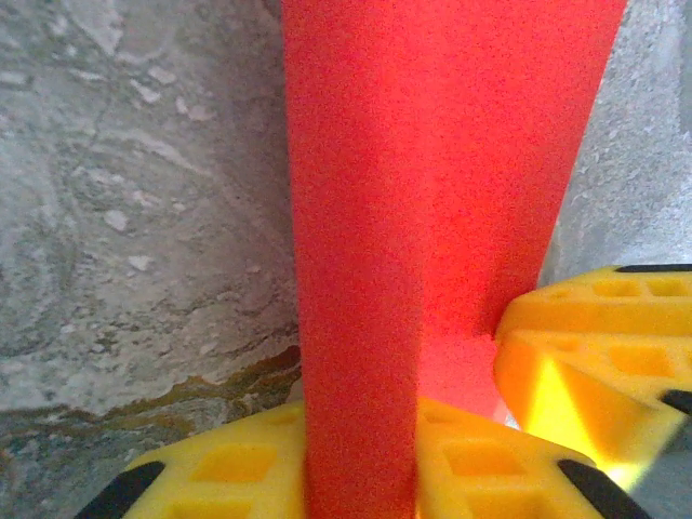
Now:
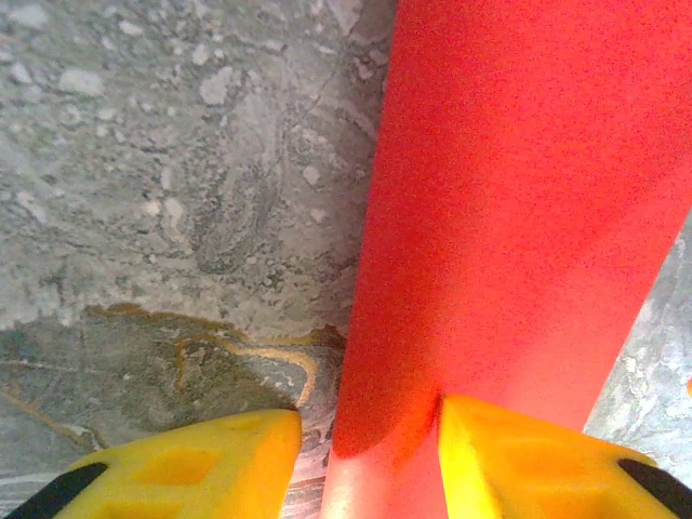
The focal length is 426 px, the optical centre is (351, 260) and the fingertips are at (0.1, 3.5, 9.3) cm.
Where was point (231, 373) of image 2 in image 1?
[83, 457]
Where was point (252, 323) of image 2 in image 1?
[92, 397]
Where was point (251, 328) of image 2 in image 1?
[93, 402]
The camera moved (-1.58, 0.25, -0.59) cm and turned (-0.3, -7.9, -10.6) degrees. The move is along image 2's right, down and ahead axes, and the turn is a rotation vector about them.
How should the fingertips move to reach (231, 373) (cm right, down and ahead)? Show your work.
In image 1: (83, 457)
Lens distortion: small
Without the rotation = (83, 457) rotated by (0.3, 7.9, 10.6) degrees = (131, 396)
Parallax in x = 131 - 231 = -100 px
Pixels from centre = 131 - 351 = -220 px
Depth = (focal length * move right - pixels from centre * move ahead) / parallax = (426 * (-1.58) - (-220) * (-0.59)) / (-100) = (-673.08 - 129.8) / (-100) = -802.88 / (-100) = 8.0 cm
Right of the camera = (x - centre x) * depth / focal length = (231 - 351) * 8.0 / 426 = -2.3 cm
Down from the camera = (y - centre y) * depth / focal length = (373 - 260) * 8.0 / 426 = 2.1 cm
Offset = (right, down, depth) - fingertips = (-2.3, 2.1, 8.0) - (0.1, 3.5, 9.3) = (-2.4, -1.4, -1.3) cm
Between the fingers? maybe
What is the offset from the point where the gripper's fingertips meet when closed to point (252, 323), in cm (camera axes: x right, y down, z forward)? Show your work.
In image 1: (92, 397)
Lens distortion: small
Without the rotation = (92, 397) rotated by (0.3, 7.9, 10.6) degrees = (148, 344)
Parallax in x = 148 - 252 = -104 px
Pixels from centre = 148 - 351 = -203 px
Depth = (focal length * move right - pixels from centre * move ahead) / parallax = (426 * (-1.58) - (-203) * (-0.59)) / (-104) = (-673.08 - 119.77) / (-104) = -792.85 / (-104) = 7.6 cm
Right of the camera = (x - centre x) * depth / focal length = (252 - 351) * 7.6 / 426 = -1.8 cm
Down from the camera = (y - centre y) * depth / focal length = (323 - 260) * 7.6 / 426 = 1.1 cm
Offset = (right, down, depth) - fingertips = (-1.8, 1.1, 7.6) - (0.1, 3.5, 9.3) = (-1.9, -2.4, -1.7) cm
Between the fingers? no
